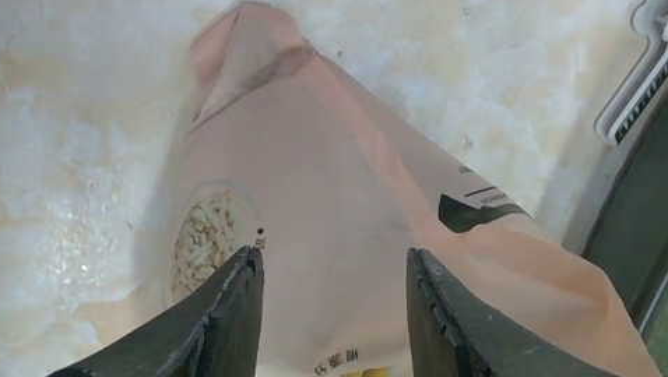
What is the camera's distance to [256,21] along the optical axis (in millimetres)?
230

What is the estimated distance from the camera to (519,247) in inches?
6.65

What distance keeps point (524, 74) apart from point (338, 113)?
137mm

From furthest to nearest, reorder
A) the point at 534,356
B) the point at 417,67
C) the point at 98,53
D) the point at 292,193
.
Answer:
the point at 417,67 → the point at 98,53 → the point at 292,193 → the point at 534,356

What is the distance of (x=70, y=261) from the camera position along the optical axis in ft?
0.786

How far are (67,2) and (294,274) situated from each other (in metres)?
0.124

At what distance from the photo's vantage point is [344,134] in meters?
0.193

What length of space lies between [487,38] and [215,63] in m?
0.128

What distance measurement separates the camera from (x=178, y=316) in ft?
0.326

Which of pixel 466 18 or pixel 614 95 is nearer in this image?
pixel 466 18

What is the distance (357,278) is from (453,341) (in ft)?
0.262

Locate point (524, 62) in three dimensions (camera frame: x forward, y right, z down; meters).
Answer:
(0.293, 0.093, -0.061)

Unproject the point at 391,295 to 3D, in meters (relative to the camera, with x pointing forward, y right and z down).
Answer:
(0.166, 0.016, 0.029)

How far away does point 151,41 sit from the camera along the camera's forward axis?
0.223 metres

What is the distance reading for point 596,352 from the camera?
0.155 metres

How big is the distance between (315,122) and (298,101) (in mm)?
13

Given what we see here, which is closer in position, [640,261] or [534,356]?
[534,356]

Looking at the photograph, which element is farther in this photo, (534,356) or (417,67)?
(417,67)

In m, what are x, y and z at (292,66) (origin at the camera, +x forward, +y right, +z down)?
(0.223, -0.015, -0.045)

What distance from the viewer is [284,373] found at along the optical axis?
0.168 meters

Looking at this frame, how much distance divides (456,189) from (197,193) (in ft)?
0.286

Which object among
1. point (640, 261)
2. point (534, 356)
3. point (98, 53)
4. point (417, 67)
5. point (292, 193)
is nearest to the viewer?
point (534, 356)

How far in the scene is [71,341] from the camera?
0.251 meters
